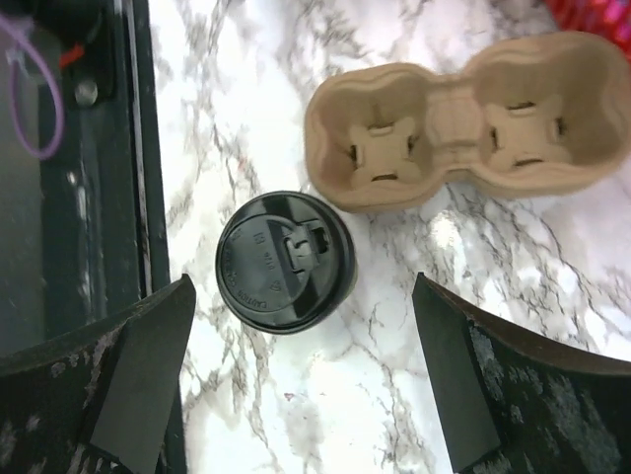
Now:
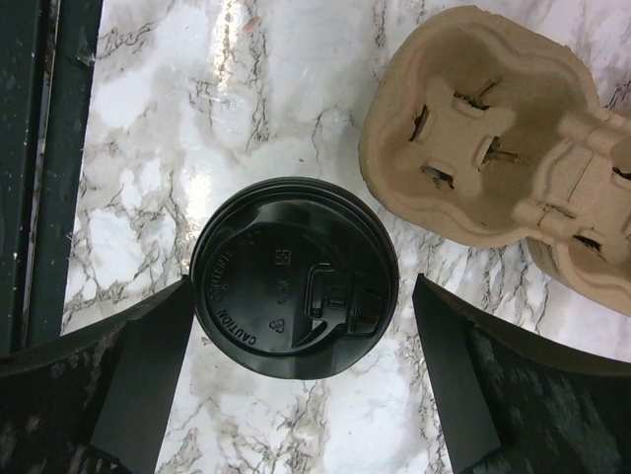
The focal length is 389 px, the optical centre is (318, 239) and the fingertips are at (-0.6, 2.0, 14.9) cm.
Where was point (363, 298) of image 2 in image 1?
[316, 237]
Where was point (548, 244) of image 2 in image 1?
[465, 168]
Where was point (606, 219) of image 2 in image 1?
[529, 140]
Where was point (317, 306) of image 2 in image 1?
[295, 262]
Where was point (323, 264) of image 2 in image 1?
[286, 231]
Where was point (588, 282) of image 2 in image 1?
[516, 177]
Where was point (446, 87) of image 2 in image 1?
[359, 127]
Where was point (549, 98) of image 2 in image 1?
[414, 92]
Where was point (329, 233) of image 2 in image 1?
[280, 208]
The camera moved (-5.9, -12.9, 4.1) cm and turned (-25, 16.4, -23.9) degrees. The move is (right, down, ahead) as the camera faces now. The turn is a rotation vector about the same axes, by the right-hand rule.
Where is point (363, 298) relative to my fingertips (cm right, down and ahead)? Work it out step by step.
Match in image 1: (316, 237)
Lens distortion: small
Corrected for the turn = (316, 237) rotated by (25, -16.4, 23.9) degrees = (237, 29)
Parallax in y = 29 − 298 = -269 px
Pixels from centre = 29 − 239 = -210 px
Depth = (focal length × move down − pixels from centre × move ahead) ÷ parallax = (389 × (-12.9) − (-210) × 4.1) ÷ (-269) = (-5018.1 − (-861)) ÷ (-269) = -4157.1 ÷ (-269) = 15.5 cm
Right of the camera = (x − centre x) × depth ÷ focal length = (363 − 318) × 15.5 ÷ 389 = 1.8 cm
Down from the camera = (y − centre y) × depth ÷ focal length = (298 − 239) × 15.5 ÷ 389 = 2.4 cm
Offset = (right, down, depth) − fingertips = (1.8, 2.4, 15.5) − (-0.6, 2.0, 14.9) = (2.4, 0.4, 0.6) cm
Is that point where the fingertips would close? maybe
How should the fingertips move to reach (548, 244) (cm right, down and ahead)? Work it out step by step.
Match in image 1: (465, 168)
Lens distortion: small
Corrected for the turn = (465, 168) rotated by (25, -16.4, 23.9) degrees = (415, 36)
Parallax in y = 36 − 244 = -208 px
Pixels from centre = 36 − 239 = -203 px
Depth = (focal length × move down − pixels from centre × move ahead) ÷ parallax = (389 × (-12.9) − (-203) × 4.1) ÷ (-208) = (-5018.1 − (-832.3)) ÷ (-208) = -4185.8 ÷ (-208) = 20.1 cm
Right of the camera ≈ 12.1 cm
Down from the camera ≈ 0.3 cm
Offset = (right, down, depth) − fingertips = (12.1, 0.3, 20.1) − (-0.6, 2.0, 14.9) = (12.7, -1.7, 5.2) cm
Is that point where the fingertips would close? no
